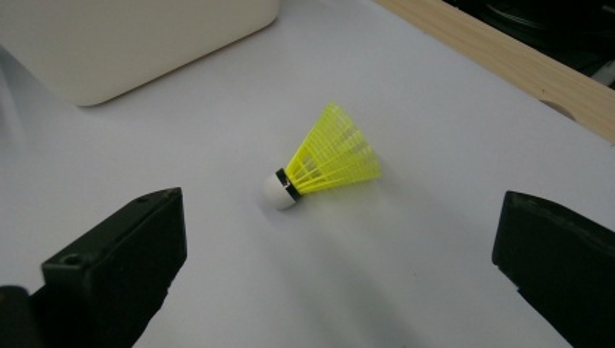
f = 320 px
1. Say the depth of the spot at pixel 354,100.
29.4 cm
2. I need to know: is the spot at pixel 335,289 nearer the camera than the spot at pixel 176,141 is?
Yep
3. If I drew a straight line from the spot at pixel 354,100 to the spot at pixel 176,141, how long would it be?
16.5 cm
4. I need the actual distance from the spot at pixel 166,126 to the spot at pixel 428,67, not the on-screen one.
25.9 cm
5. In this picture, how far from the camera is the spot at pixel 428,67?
31.3 cm
